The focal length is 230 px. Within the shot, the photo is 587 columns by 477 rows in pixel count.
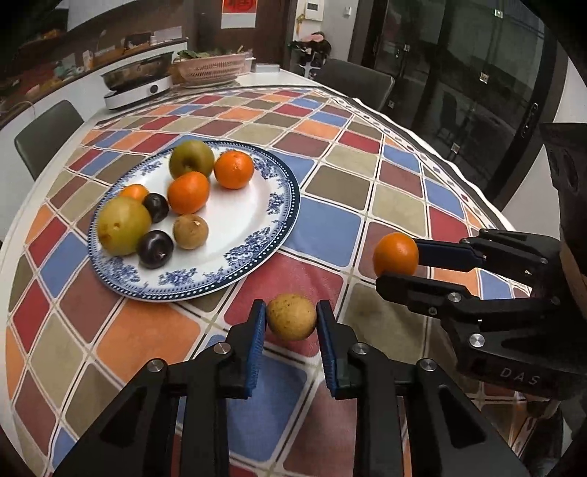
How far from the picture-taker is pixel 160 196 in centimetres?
16.9

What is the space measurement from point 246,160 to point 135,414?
0.681 ft

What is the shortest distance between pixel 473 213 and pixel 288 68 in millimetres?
2223

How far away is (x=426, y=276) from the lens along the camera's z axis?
0.176m

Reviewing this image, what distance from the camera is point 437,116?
96.0 centimetres

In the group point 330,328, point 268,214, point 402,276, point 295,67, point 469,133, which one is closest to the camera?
point 330,328

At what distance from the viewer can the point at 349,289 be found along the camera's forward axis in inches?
6.38

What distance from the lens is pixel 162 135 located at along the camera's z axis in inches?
11.70

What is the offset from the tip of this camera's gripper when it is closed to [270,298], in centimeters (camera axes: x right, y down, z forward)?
(-1.4, -0.1, 2.1)

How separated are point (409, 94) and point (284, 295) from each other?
5.473ft

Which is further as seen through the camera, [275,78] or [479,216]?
[275,78]

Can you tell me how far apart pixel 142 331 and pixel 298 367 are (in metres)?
0.109

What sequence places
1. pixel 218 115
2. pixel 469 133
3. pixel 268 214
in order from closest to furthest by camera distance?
pixel 268 214
pixel 218 115
pixel 469 133

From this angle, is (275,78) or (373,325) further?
(275,78)

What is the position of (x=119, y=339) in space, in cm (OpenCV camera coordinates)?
(-12.2, 6.4, 11.6)

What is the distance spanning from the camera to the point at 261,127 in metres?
0.321

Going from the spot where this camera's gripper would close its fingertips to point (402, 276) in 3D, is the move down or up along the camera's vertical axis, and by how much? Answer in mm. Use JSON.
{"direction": "up", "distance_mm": 20}

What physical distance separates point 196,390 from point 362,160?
31.3 centimetres

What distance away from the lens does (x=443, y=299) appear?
91 mm

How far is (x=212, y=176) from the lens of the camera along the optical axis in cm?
22.3

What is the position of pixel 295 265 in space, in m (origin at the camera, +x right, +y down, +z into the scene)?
(0.003, 0.012, 0.171)

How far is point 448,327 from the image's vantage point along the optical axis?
80 millimetres

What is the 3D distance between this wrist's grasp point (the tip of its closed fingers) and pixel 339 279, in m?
0.053

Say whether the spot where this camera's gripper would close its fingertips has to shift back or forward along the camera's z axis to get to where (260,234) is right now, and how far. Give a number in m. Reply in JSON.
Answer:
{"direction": "forward", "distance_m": 0.041}

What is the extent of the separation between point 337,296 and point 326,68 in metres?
0.898

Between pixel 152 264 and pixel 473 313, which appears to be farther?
pixel 152 264

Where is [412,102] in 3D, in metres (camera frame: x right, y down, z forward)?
(0.811, -0.983, 1.111)
